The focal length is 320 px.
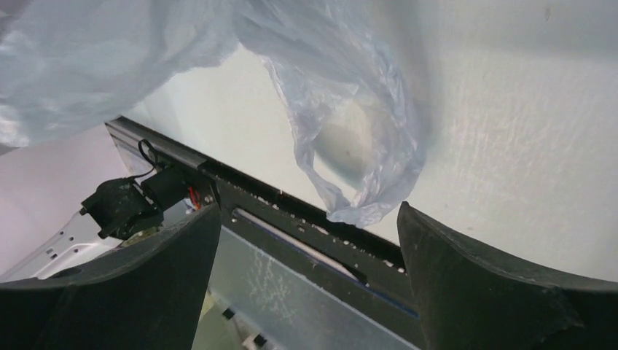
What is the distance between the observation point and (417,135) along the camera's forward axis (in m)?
0.23

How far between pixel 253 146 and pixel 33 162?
558mm

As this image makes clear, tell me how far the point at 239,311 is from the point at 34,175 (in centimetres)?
54.7

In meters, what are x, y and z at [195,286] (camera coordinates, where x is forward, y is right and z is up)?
(0.116, -0.043, -0.042)

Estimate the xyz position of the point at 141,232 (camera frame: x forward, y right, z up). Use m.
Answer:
(0.492, -0.269, -0.090)

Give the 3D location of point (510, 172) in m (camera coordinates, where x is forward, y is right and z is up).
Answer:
(0.204, 0.130, 0.002)

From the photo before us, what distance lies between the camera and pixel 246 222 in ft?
1.60

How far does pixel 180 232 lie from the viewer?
0.10m

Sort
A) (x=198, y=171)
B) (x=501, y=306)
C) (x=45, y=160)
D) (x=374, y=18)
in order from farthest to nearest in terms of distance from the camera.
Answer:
(x=45, y=160) → (x=198, y=171) → (x=374, y=18) → (x=501, y=306)

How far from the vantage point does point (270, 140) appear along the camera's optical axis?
13.83 inches

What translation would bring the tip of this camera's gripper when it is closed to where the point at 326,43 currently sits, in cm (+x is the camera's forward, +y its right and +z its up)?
(6.3, 1.1, 10.6)

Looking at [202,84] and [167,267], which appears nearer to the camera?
[167,267]

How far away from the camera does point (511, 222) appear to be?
8.71 inches

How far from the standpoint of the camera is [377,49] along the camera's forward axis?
210 millimetres

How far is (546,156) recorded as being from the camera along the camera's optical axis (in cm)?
18.6

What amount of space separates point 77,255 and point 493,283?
0.52 meters

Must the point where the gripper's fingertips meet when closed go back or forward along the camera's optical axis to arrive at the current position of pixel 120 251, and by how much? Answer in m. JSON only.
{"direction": "back", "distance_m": 0.062}

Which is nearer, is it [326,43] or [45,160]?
[326,43]

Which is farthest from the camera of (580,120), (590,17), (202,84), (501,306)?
(202,84)

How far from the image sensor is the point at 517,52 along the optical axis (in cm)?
16.9

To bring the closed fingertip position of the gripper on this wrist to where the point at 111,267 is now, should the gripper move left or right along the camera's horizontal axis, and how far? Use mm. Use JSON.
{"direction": "left", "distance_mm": 48}

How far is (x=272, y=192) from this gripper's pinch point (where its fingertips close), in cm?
27.4

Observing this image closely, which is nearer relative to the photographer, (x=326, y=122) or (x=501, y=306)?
(x=501, y=306)

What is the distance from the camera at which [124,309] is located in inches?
2.84

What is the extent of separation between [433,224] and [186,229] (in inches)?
3.51

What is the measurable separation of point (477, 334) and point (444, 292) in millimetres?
19

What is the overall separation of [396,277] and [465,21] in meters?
0.25
